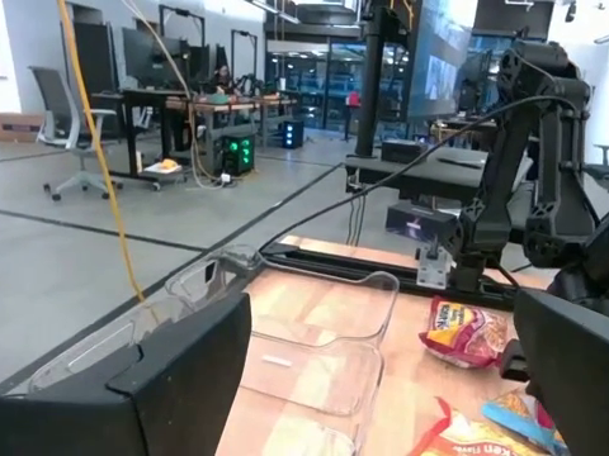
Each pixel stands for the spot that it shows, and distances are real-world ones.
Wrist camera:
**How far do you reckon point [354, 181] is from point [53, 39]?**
It comes to 5.9 metres.

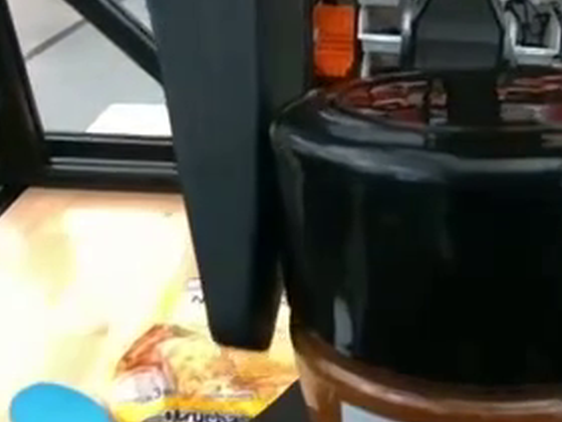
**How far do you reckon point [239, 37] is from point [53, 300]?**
It comes to 0.4 metres.

